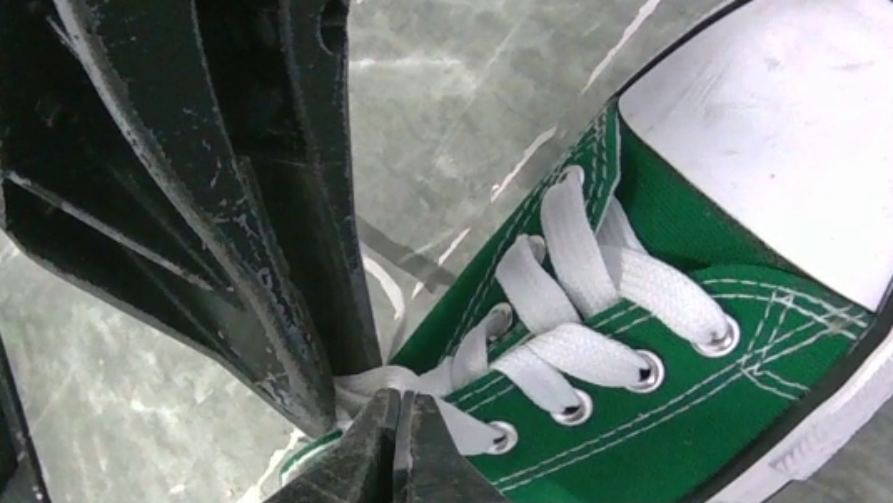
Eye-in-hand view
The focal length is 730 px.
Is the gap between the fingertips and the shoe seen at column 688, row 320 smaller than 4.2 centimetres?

No.

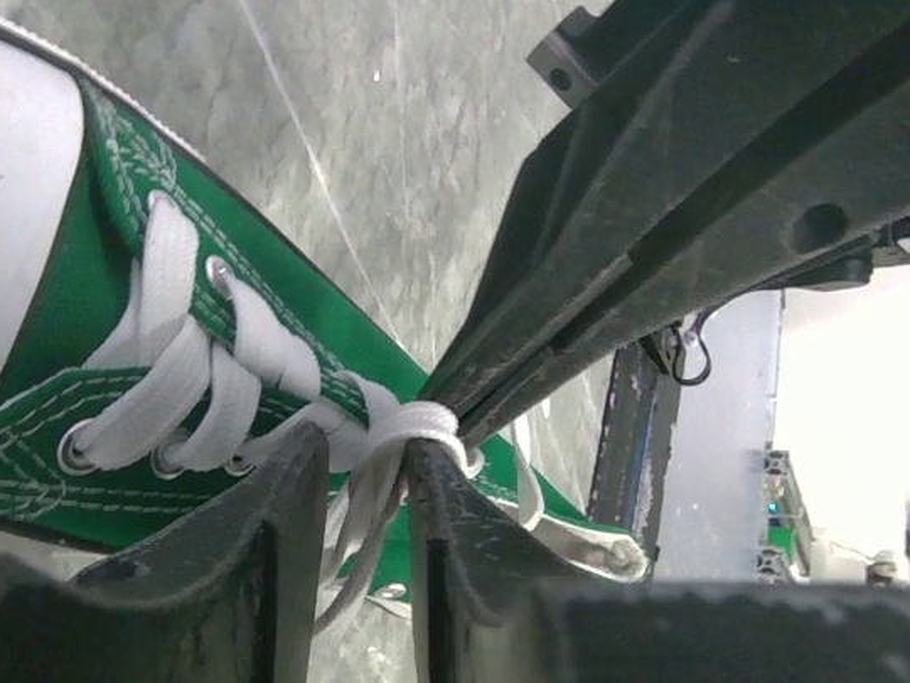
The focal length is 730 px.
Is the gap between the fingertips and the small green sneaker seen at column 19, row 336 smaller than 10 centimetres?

Yes.

